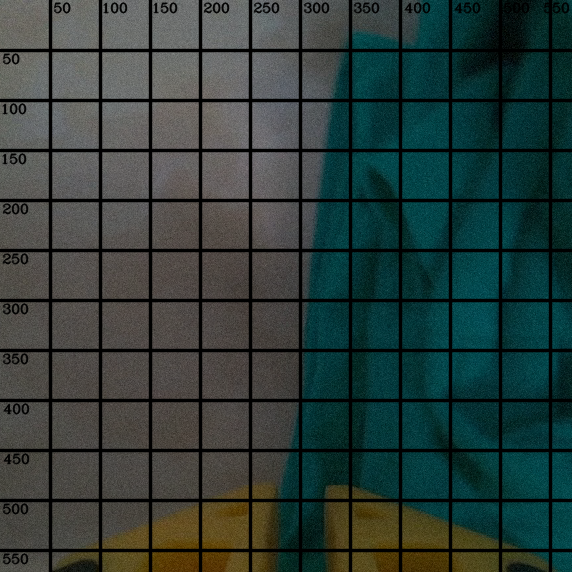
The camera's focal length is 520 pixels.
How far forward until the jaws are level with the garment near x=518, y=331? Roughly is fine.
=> 1 inch forward.
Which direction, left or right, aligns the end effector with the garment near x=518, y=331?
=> From what I can see, right.
